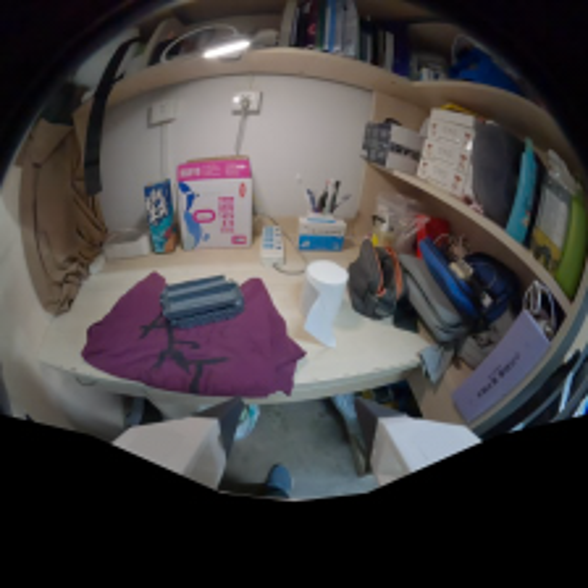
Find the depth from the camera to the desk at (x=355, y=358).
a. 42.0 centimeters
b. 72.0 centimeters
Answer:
a
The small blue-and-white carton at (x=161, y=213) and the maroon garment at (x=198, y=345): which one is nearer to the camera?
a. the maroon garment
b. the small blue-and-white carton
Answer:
a
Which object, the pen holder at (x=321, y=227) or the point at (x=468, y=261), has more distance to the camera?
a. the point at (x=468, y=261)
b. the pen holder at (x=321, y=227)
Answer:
b
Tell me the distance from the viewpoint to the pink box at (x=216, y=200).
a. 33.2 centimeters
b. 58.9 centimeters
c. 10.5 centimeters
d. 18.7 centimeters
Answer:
b
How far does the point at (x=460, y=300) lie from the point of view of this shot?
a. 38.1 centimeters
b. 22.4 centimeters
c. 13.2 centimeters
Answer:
a
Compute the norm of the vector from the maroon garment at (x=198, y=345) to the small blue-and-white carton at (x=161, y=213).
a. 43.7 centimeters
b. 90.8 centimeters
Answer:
a
